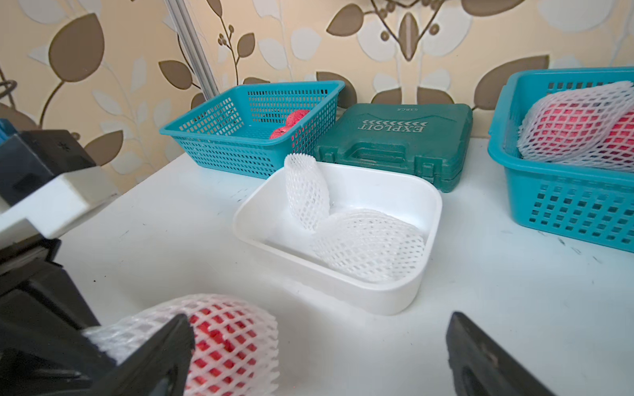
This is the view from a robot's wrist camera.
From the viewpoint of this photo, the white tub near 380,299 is 26.8 cm away.
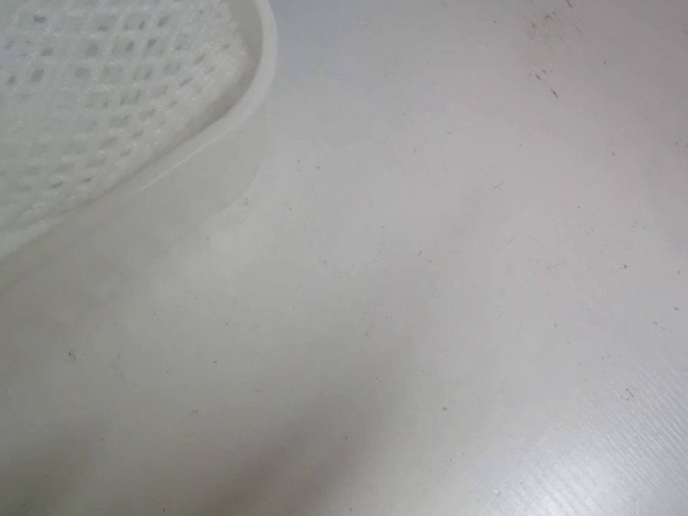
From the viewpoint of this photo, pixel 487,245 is 22.8 cm away.
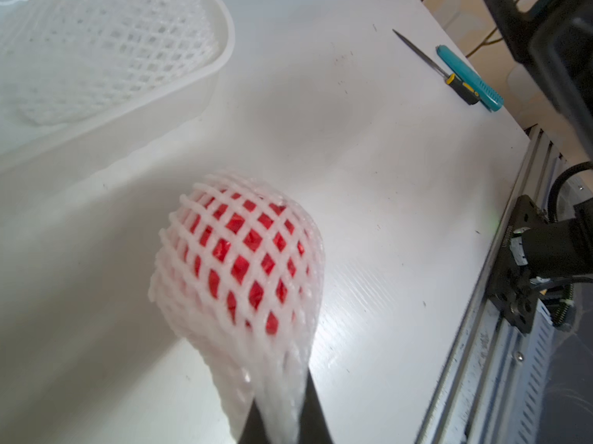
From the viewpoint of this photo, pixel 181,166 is 21.0 cm away.
